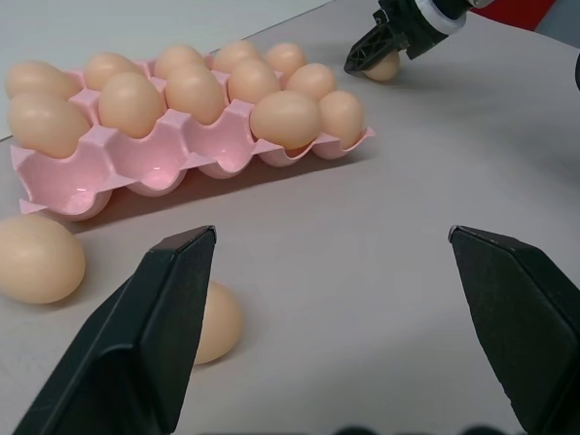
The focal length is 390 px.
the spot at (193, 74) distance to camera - 10.3 inches
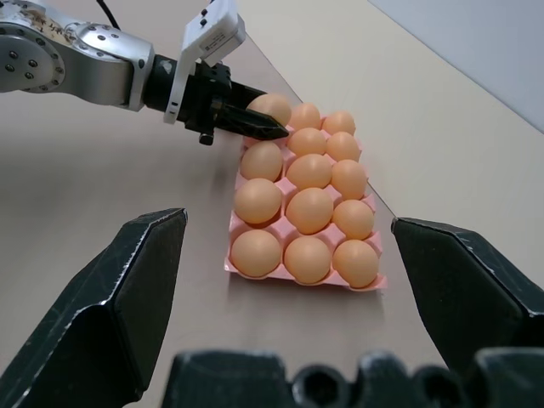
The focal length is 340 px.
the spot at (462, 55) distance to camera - 25.4 inches
